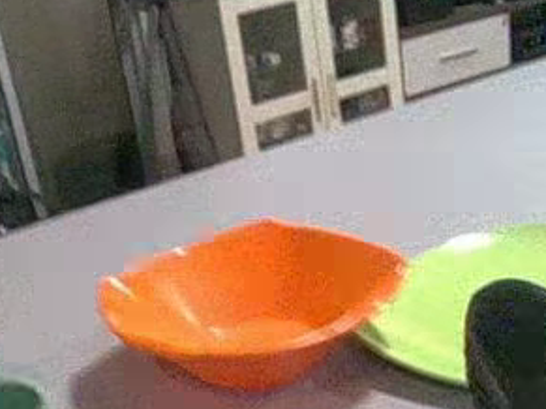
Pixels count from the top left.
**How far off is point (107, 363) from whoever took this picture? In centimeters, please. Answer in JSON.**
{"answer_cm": 50.3}

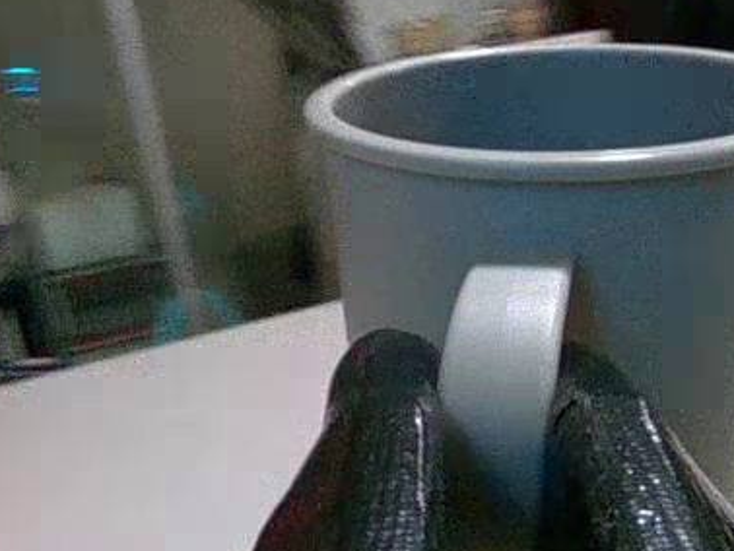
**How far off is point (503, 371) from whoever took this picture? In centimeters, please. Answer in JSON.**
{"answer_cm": 8.0}

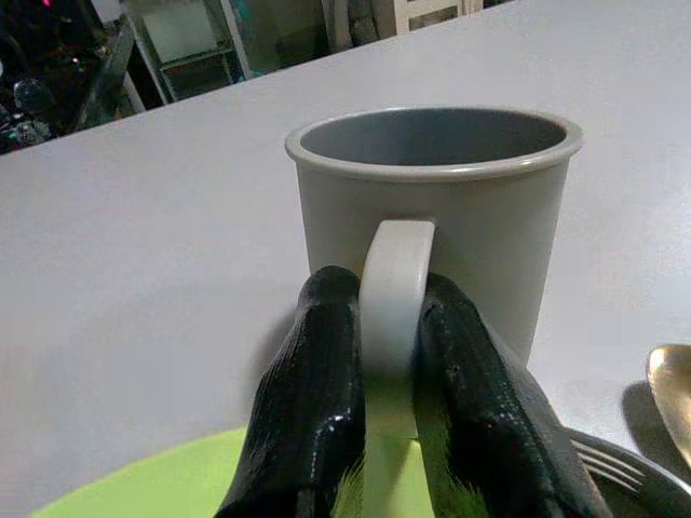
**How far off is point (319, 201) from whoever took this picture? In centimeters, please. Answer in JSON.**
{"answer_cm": 11.8}

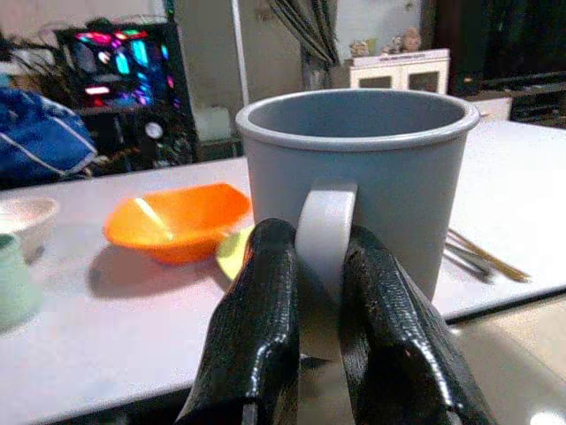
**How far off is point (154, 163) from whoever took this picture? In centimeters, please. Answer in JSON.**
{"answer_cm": 110.6}

